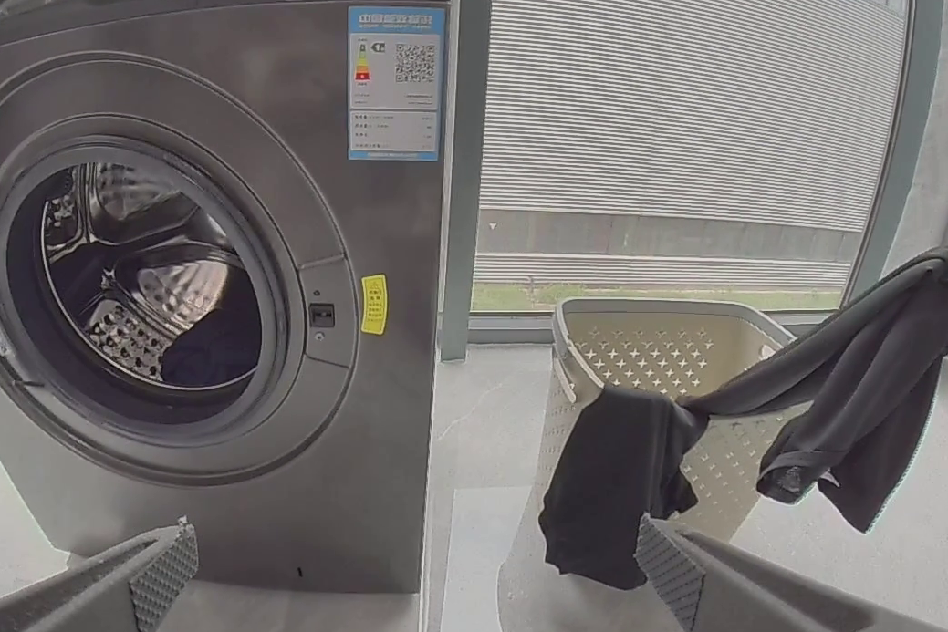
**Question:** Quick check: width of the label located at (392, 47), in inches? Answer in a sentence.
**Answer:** The true width of the label located at (392, 47) is 2.6 in.

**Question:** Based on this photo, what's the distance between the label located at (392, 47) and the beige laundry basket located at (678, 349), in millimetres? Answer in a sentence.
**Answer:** The distance from the label located at (392, 47) to the beige laundry basket located at (678, 349) is 695 mm.

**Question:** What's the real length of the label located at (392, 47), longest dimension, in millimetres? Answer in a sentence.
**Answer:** Lengthwise, the label located at (392, 47) comes in at around 109 mm.

